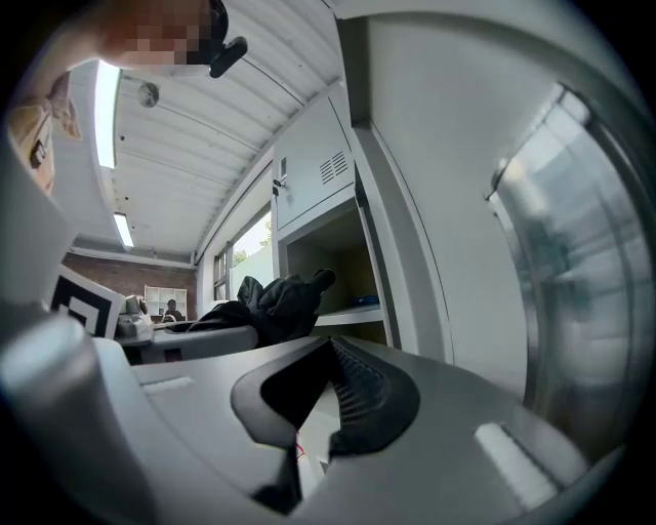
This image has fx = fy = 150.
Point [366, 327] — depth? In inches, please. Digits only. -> 23.7
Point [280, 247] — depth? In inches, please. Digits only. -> 15.7
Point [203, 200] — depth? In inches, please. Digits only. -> 72.7
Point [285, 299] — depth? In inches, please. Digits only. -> 7.2
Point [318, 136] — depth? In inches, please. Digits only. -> 14.0
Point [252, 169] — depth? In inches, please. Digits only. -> 57.1
